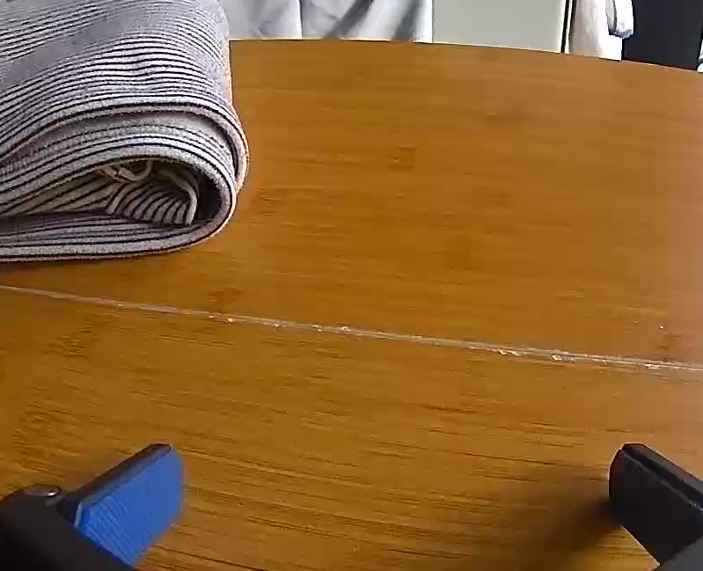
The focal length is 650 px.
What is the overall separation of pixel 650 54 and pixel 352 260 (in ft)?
4.870

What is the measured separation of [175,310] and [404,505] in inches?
4.12

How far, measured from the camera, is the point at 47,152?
8.57 inches

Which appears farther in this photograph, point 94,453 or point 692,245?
point 692,245

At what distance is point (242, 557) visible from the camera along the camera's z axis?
0.144 m

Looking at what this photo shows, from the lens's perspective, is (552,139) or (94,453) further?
(552,139)

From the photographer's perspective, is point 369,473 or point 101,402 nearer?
point 369,473

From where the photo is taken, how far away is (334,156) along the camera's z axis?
0.956 ft

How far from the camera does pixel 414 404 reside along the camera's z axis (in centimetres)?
17.9

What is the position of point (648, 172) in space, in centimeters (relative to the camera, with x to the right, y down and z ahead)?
(13.3, -5.2, 27.1)

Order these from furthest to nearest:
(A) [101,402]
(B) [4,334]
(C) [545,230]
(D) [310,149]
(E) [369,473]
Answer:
(D) [310,149] → (C) [545,230] → (B) [4,334] → (A) [101,402] → (E) [369,473]

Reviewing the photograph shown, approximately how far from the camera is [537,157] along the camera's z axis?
0.930ft

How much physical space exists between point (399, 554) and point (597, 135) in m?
0.236

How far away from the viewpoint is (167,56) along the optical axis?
0.238 meters

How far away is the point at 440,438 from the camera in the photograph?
0.553 feet

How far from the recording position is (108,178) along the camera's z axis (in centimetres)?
23.3

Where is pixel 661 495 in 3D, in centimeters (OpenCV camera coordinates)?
(5.8, 4.0, 11.0)

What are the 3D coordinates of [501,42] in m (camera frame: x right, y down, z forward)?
(0.236, -0.389, 0.980)

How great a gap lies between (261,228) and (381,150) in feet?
0.246

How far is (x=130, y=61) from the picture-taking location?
232mm

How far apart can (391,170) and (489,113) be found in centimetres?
7.7

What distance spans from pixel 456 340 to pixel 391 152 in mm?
122

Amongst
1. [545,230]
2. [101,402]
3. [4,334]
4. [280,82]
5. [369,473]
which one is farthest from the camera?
[280,82]
